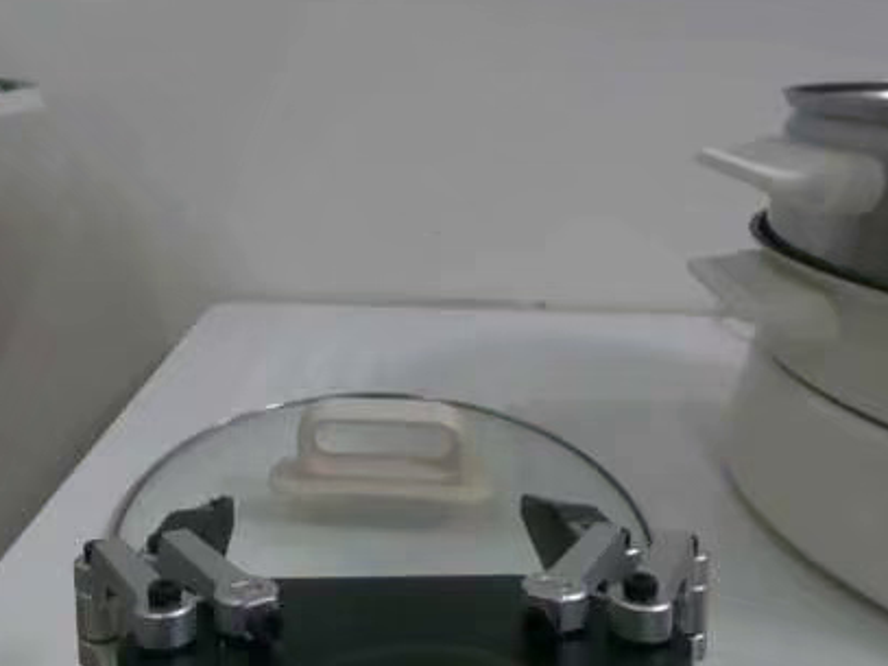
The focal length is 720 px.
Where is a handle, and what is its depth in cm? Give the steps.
Position in the image: (812, 180)
Endpoints: (698, 156), (882, 192)
Size in pixels = √((882 − 698)² + (192 − 156)²) = 187 px
Real size ≈ 8.1 cm
Depth = focal length × real size ÷ size in pixels = 720 × 8.1 ÷ 187 = 31.2 cm
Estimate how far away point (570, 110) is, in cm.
63.1
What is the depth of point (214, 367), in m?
0.574
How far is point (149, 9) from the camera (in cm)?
64.3
